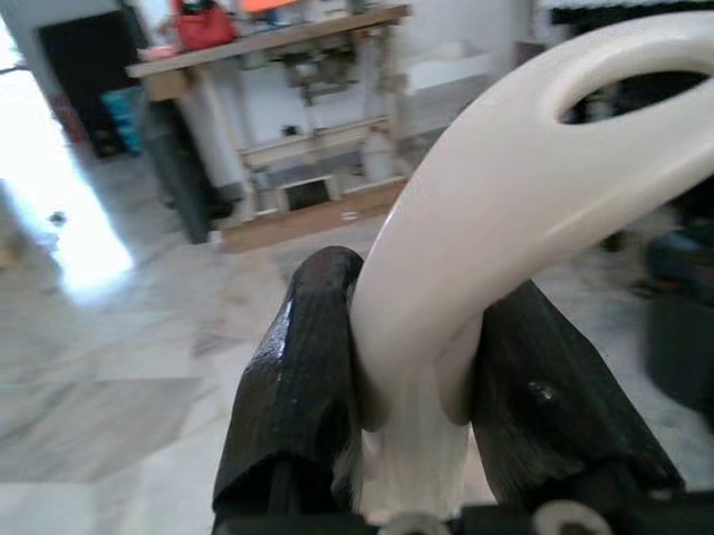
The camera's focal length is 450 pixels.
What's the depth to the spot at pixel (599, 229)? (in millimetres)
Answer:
Approx. 88 mm.
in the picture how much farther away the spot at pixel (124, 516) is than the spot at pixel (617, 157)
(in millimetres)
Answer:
Approx. 808 mm.
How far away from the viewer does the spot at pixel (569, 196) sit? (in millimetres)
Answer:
Approx. 84 mm.
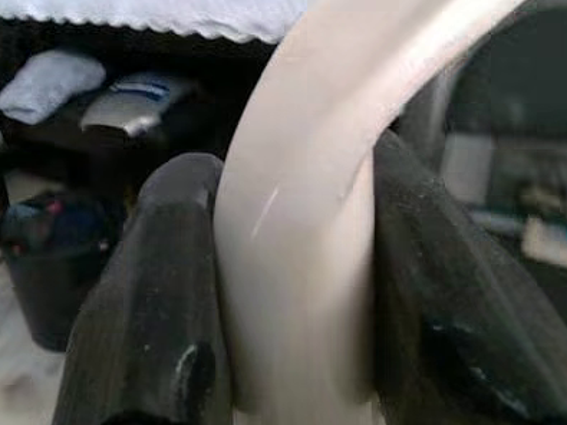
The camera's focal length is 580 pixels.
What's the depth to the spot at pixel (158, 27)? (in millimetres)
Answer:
Approx. 1035 mm.
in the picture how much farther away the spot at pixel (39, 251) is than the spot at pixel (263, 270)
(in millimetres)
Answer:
Approx. 1003 mm.
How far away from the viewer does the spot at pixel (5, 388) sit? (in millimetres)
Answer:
Approx. 1111 mm.
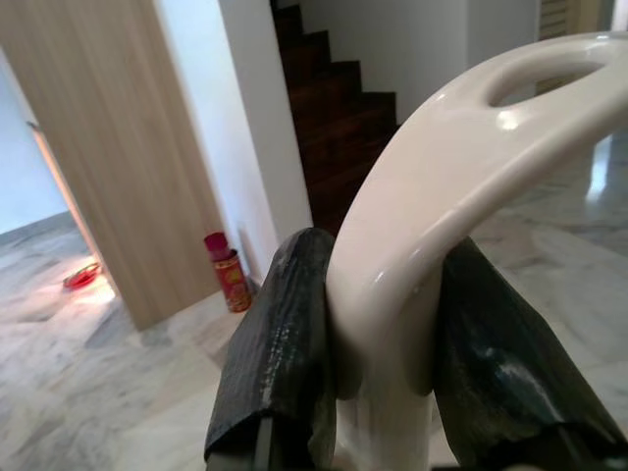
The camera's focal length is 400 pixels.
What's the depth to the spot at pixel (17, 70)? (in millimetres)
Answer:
Approx. 1093 mm.
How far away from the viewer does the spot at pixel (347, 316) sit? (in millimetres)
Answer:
Approx. 65 mm.
